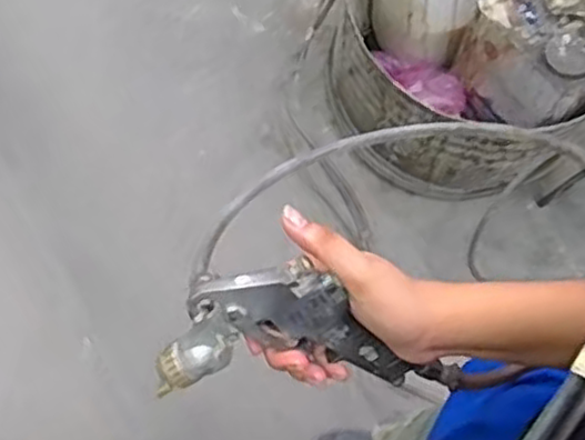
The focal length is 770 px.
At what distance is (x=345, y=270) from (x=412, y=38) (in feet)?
3.426

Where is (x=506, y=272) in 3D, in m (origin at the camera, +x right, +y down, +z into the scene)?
(0.423, 0.104, 1.506)

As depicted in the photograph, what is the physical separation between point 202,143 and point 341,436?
2.074ft

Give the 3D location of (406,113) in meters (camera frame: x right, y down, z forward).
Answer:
(0.199, -0.184, 1.325)

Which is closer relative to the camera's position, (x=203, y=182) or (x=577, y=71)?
(x=577, y=71)

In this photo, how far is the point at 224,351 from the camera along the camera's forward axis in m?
0.468

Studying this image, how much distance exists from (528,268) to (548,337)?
3.645 ft

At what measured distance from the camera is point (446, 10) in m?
1.310

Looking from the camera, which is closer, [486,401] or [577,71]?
[486,401]

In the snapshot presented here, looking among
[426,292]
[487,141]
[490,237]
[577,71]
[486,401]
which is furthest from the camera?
[490,237]

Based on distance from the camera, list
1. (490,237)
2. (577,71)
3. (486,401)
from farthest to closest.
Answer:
1. (490,237)
2. (577,71)
3. (486,401)

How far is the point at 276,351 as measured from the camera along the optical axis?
47.4 cm

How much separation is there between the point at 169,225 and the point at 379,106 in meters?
0.472

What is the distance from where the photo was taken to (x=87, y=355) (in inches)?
56.52

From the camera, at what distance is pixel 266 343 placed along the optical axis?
46.9 cm

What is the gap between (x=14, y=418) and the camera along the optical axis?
1.389 metres

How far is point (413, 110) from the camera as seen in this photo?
4.292ft

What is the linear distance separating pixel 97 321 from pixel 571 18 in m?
1.001

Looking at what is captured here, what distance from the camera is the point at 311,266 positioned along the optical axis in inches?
17.50

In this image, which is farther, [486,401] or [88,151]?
[88,151]

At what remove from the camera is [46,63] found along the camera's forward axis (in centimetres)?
161.4

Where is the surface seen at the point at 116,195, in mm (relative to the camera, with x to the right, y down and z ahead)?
(-350, -50, 1527)

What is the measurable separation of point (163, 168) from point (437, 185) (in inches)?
21.71
